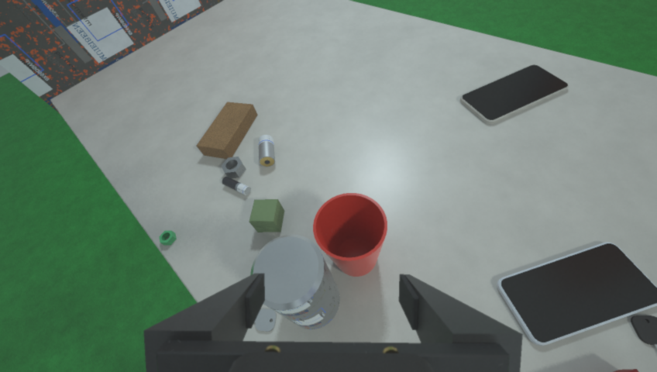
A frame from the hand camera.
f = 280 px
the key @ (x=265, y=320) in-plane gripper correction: left 0.079 meters / down 0.125 meters
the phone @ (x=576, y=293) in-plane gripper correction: right 0.258 meters / down 0.075 meters
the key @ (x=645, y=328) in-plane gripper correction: right 0.307 meters / down 0.100 meters
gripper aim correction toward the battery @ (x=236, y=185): left 0.149 meters / up 0.024 meters
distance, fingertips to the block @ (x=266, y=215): 0.249 meters
